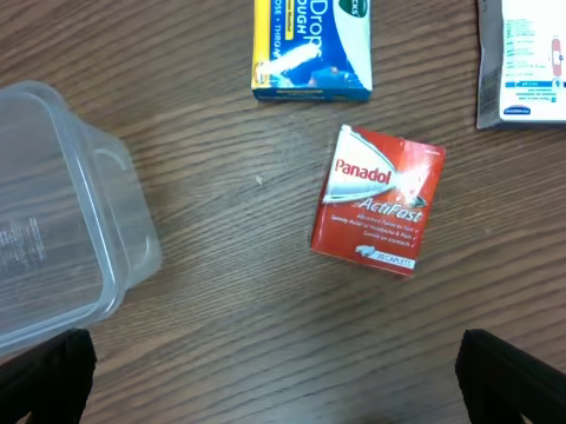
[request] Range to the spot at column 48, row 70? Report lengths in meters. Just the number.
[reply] 0.295
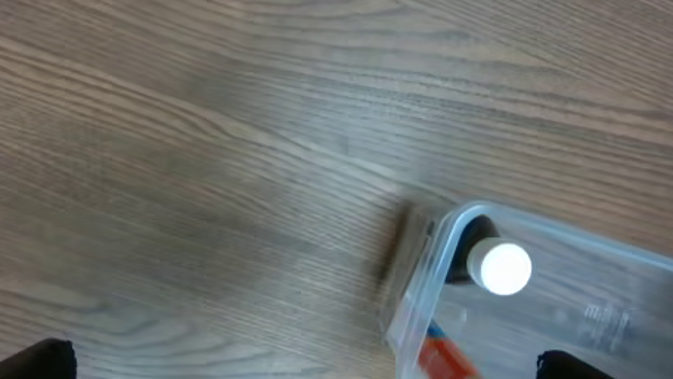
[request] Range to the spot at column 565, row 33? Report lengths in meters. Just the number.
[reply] 0.389
